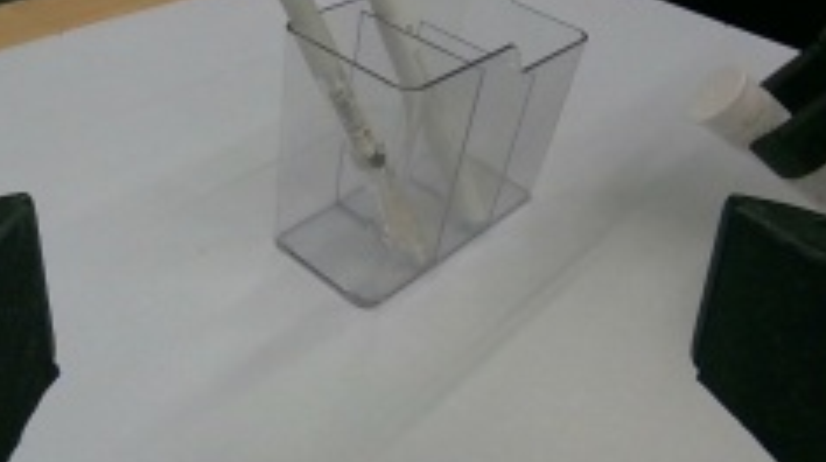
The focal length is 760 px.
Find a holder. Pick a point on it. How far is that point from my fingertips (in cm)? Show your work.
Where the fingertips would meet: pixel (386, 280), depth ≈ 11.2 cm
Holder: pixel (372, 222), depth ≈ 29.3 cm
Ahead = object depth - fingertip depth = 29.3 - 11.2 = 18.1 cm
Right of the fingertips ≈ 1.1 cm
Down from the fingertips ≈ -1.9 cm
Straight-line distance = √(ahead² + right² + down²) = √(18.1² + 1.1² + (-1.9)²) = 18.2 cm
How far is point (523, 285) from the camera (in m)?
0.333
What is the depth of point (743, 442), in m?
0.278
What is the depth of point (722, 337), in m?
0.092
